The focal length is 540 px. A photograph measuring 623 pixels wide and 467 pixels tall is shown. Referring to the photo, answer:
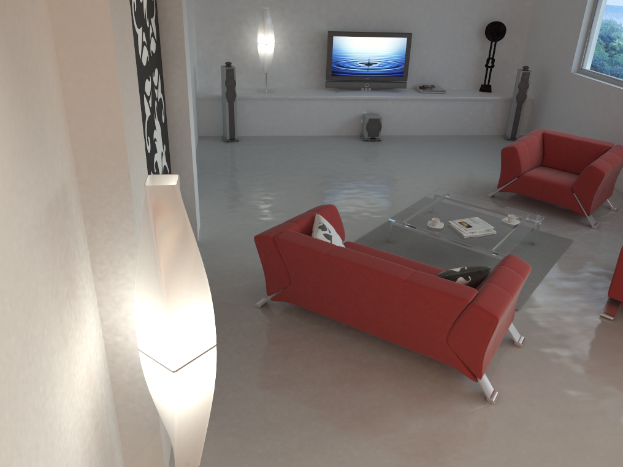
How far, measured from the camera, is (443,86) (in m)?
9.38

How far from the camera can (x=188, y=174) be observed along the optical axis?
5.05 m

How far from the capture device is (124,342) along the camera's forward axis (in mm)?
2460

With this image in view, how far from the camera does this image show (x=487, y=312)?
3148 millimetres

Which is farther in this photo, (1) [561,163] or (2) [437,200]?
(1) [561,163]

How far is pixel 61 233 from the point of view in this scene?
191cm

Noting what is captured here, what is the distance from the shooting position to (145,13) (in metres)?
3.80

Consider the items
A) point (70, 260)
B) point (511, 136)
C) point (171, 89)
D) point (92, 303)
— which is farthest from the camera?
point (511, 136)

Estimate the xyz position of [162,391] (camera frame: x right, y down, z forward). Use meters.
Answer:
(-0.60, 0.64, 2.21)

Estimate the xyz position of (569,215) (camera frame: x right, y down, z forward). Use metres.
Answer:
(2.97, -0.21, 6.25)

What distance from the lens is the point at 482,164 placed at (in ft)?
25.6

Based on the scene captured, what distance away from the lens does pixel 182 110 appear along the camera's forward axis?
4.79m

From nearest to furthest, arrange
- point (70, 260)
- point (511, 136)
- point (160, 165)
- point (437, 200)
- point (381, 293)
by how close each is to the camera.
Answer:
point (70, 260) → point (381, 293) → point (160, 165) → point (437, 200) → point (511, 136)

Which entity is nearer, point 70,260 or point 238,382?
point 70,260

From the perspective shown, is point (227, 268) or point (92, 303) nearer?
point (92, 303)

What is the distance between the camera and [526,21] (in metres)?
9.08

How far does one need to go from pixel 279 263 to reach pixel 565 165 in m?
4.28

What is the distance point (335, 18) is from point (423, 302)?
6569 mm

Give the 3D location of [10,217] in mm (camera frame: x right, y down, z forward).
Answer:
(-825, -45, 1492)

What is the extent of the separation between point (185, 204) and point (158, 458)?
281 cm

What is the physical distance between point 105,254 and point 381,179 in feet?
17.2

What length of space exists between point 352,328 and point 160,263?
8.05 ft

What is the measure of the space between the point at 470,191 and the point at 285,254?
12.3 feet
